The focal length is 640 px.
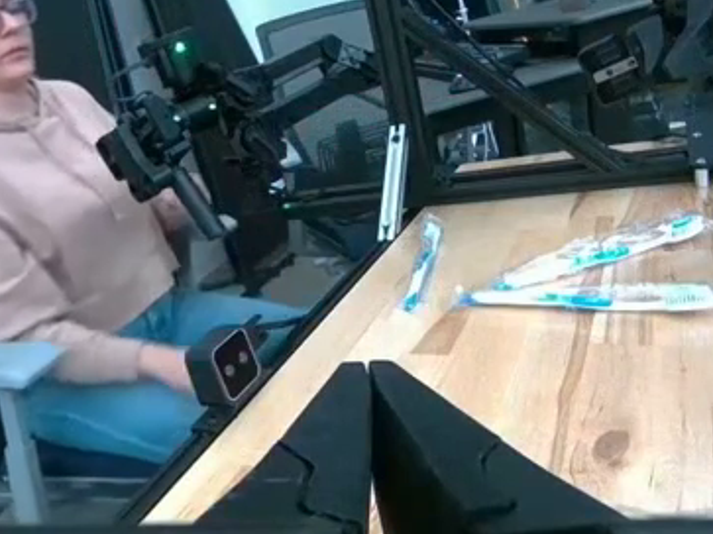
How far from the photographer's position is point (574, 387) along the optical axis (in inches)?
15.82

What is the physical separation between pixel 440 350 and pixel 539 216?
277mm

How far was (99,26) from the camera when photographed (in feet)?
7.96

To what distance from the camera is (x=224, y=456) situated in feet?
1.34

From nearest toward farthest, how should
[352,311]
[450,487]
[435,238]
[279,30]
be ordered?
[450,487] → [352,311] → [435,238] → [279,30]

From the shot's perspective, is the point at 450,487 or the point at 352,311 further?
the point at 352,311

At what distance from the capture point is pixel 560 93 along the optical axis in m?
1.20

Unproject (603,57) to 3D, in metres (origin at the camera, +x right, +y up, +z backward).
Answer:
(0.215, 0.183, -0.571)

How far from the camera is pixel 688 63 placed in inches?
20.20

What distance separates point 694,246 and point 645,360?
0.590ft

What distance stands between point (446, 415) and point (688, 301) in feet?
1.40

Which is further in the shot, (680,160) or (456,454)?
(680,160)

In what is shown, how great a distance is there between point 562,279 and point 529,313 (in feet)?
0.19

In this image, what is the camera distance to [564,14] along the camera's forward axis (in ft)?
4.13

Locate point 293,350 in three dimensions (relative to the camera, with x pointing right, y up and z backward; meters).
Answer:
(-0.053, -0.070, -0.528)

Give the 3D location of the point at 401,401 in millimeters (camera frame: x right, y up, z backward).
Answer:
(6, -18, -87)

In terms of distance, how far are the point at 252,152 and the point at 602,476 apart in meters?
0.68

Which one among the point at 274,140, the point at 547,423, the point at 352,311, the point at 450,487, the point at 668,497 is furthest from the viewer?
the point at 274,140

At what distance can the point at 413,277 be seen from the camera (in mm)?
603

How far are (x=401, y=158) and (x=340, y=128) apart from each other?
1.41m

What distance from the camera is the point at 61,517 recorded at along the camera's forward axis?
0.81 meters

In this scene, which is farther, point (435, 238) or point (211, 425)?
point (435, 238)

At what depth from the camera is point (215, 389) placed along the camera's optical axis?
0.45 m
